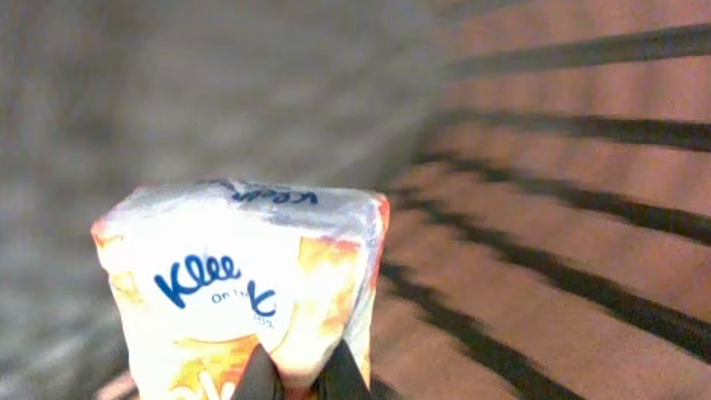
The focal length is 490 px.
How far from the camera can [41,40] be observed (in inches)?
8.14

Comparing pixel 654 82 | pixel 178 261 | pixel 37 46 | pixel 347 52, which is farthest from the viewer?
pixel 347 52

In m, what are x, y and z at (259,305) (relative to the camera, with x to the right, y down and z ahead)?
(-0.016, 0.017, 0.080)

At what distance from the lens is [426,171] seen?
0.855ft

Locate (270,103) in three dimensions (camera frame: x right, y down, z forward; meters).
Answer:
(-0.045, -0.051, 0.256)

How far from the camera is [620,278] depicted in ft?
0.531

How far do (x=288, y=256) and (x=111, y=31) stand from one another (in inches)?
7.72

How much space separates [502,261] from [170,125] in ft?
0.541

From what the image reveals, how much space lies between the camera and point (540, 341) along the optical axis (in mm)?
157

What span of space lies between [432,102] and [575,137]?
0.096 m

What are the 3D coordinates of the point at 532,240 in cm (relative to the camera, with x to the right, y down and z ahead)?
(6.5, 1.5, 19.0)

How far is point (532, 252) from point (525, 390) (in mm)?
55

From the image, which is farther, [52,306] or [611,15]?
[52,306]

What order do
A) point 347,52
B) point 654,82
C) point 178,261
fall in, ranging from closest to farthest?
point 178,261 < point 654,82 < point 347,52

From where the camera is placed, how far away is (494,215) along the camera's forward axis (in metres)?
0.209

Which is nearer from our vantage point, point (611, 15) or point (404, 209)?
point (611, 15)

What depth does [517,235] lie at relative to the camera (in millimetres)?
195

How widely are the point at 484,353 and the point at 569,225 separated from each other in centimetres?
5.9

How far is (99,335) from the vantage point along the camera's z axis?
23.4cm

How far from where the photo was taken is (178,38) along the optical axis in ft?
0.759

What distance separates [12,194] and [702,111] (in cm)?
27.5

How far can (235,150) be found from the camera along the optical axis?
25.2 centimetres

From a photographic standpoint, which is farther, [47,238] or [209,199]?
[47,238]
